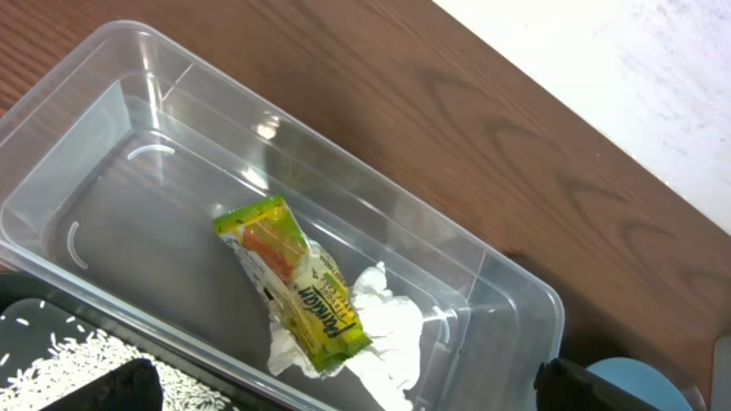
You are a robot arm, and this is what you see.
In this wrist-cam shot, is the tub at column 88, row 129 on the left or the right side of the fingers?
Left
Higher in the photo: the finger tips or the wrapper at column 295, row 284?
The wrapper at column 295, row 284
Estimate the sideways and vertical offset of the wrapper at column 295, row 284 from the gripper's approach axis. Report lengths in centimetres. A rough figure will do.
Left by 4 cm, down by 9 cm
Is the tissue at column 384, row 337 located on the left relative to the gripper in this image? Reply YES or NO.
NO
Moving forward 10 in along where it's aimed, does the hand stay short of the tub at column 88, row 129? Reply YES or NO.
NO
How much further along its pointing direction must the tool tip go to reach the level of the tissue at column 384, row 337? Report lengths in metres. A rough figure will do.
0.17 m
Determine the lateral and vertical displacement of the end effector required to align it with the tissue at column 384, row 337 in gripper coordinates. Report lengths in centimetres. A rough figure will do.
Right by 3 cm, down by 13 cm
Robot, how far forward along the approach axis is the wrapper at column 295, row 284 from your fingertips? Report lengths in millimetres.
173 mm
